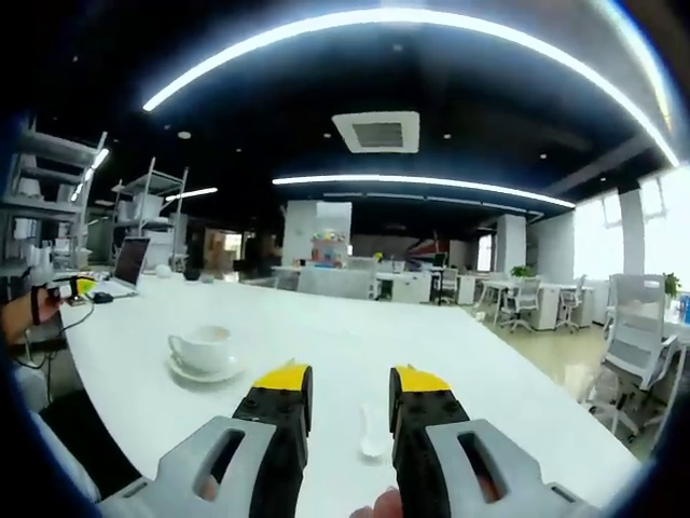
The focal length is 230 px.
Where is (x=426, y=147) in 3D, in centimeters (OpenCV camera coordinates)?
(109.3, -162.8, 285.6)

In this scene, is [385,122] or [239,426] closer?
[239,426]

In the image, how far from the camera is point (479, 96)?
5.258 feet

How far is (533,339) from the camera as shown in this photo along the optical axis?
236.7 centimetres

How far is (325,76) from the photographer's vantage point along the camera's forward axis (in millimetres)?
1677

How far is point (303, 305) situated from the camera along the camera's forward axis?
0.952 m

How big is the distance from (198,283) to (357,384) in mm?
1265

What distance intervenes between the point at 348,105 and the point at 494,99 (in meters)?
1.623

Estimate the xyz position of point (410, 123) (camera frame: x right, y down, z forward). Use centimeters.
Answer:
(64.5, -147.3, 207.1)

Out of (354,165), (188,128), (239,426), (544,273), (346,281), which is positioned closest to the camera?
(239,426)

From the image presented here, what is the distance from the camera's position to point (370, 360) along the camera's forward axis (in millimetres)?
459

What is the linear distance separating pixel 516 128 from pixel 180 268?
6.985m

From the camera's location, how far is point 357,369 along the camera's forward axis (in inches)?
16.31

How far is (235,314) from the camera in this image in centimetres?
68.8

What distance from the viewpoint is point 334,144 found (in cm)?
303.1

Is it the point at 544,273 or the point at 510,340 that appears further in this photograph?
the point at 544,273

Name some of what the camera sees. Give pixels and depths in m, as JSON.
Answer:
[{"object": "white counter", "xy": [518, 378], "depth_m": 0.323}, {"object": "spoon", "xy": [372, 436], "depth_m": 0.220}, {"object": "cup", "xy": [203, 348], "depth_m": 0.277}]

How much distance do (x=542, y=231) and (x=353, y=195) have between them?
205.54 inches
